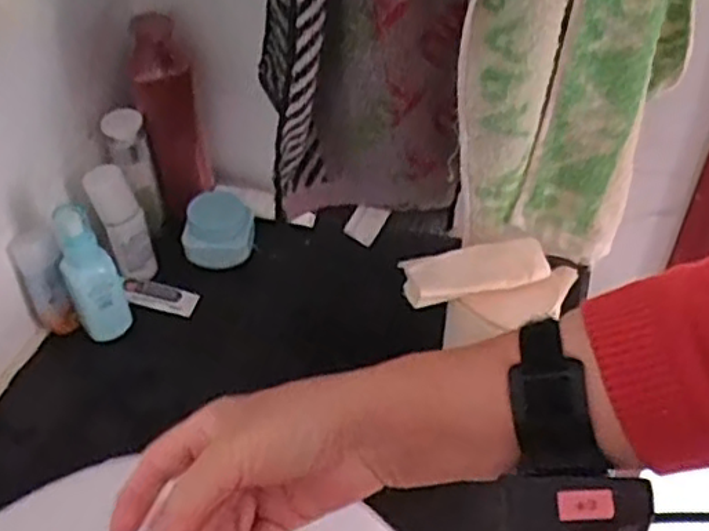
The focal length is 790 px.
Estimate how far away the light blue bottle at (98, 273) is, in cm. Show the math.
Edges: (62, 204), (117, 340)
Physical span ≈ 13.0 cm
Span in the image = √((117 - 62)² + (340 - 204)²) = 147 px
Depth = focal length × physical span / span in the image = 790 × 13.0 / 147 = 69.9 cm
